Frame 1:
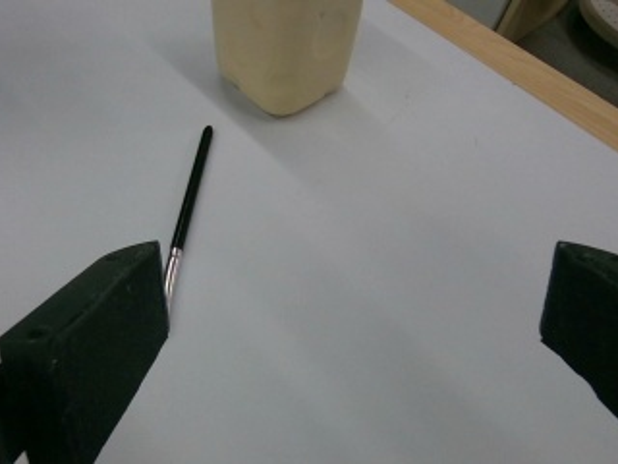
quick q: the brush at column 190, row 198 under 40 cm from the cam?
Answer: yes
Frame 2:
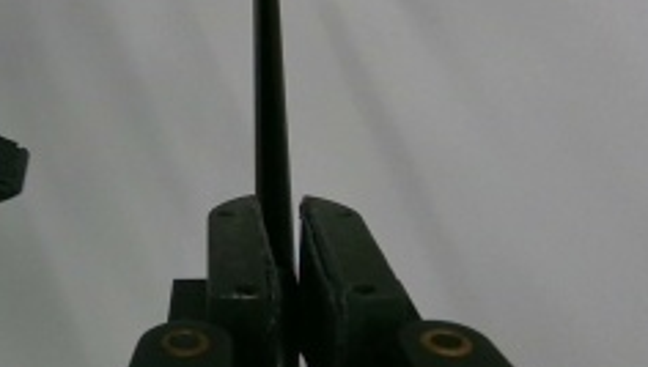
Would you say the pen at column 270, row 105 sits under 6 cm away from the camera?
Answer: no
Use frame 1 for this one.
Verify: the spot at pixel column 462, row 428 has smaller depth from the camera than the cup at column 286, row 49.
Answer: yes
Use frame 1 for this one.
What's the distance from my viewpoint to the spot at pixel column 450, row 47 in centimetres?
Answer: The depth of the spot at pixel column 450, row 47 is 39.6 cm.
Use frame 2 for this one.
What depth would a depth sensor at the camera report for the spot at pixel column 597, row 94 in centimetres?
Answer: Seen from the camera, the spot at pixel column 597, row 94 lies at a depth of 25.6 cm.
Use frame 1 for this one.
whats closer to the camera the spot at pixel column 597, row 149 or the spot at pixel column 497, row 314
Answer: Measured from the camera, the closer of the spot at pixel column 597, row 149 and the spot at pixel column 497, row 314 is the spot at pixel column 497, row 314.
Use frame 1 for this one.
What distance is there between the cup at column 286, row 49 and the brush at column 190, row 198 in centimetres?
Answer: Between the cup at column 286, row 49 and the brush at column 190, row 198, the distance is 11.1 cm.
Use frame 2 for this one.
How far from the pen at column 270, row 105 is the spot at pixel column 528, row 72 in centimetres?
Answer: Straight-line distance, the spot at pixel column 528, row 72 to the pen at column 270, row 105: 16.3 cm.
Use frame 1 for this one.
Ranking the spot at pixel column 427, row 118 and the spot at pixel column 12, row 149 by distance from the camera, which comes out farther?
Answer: Of the pair the spot at pixel column 427, row 118 and the spot at pixel column 12, row 149, the one farther out is the spot at pixel column 427, row 118.
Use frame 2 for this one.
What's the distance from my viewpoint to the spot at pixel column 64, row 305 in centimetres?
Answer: The camera sees the spot at pixel column 64, row 305 at a depth of 19.5 cm.
